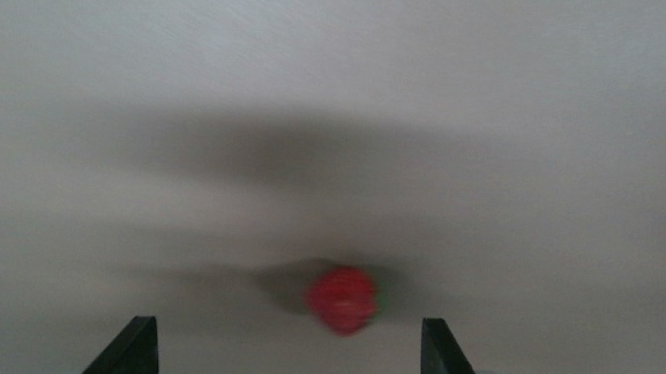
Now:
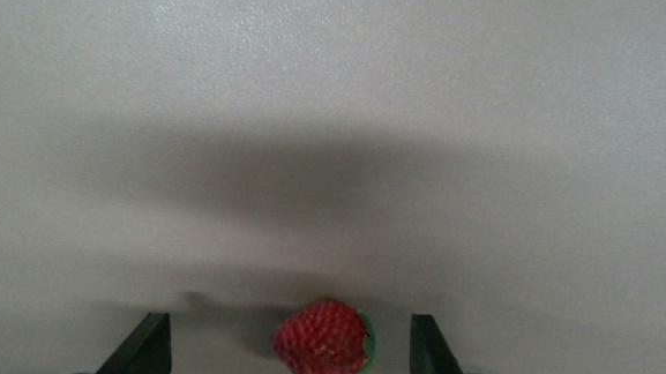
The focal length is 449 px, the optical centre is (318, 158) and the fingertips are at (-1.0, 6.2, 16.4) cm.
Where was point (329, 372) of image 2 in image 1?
[347, 321]
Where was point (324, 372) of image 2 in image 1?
[343, 322]
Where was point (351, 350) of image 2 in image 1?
[364, 304]
